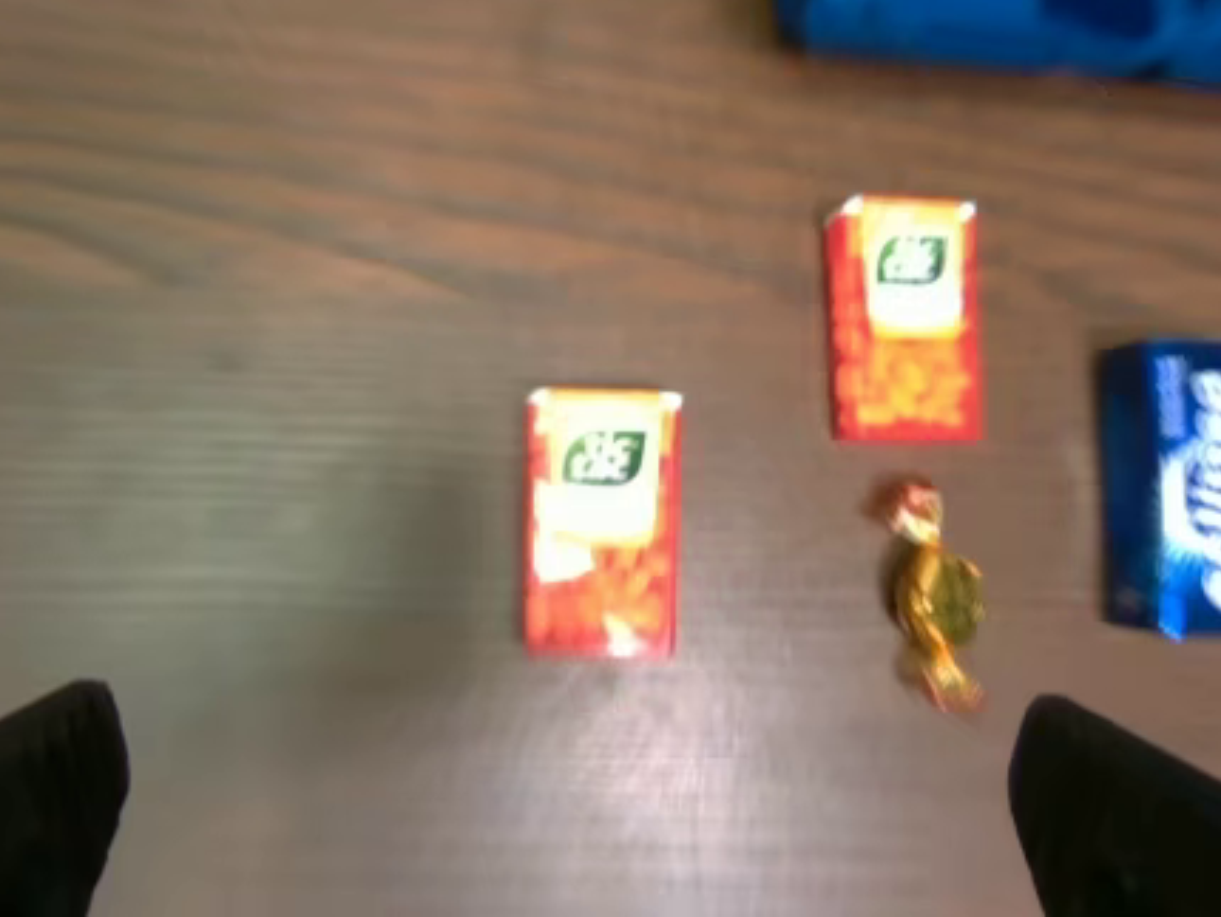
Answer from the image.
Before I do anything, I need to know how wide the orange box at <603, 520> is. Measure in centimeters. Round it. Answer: 4 centimeters
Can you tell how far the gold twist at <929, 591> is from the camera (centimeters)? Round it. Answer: 23 centimeters
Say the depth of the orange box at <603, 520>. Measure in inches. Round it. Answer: 9 inches
